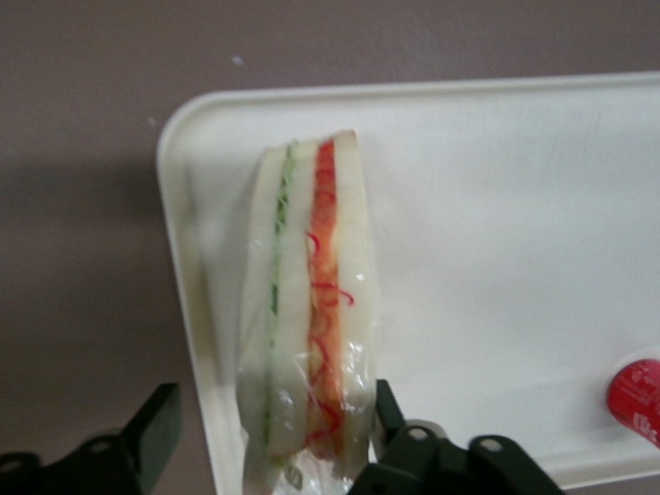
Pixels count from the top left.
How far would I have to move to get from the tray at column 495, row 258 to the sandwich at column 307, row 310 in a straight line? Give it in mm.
I'd say 150 mm.
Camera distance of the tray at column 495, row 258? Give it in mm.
Approximately 237 mm.
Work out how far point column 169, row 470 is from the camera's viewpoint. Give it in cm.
The depth is 24.7 cm.
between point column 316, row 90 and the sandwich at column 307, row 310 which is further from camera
Point column 316, row 90, I'd say.
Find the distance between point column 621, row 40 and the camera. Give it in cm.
Estimated at 21.7 cm.
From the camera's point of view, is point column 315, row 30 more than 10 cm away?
Yes.
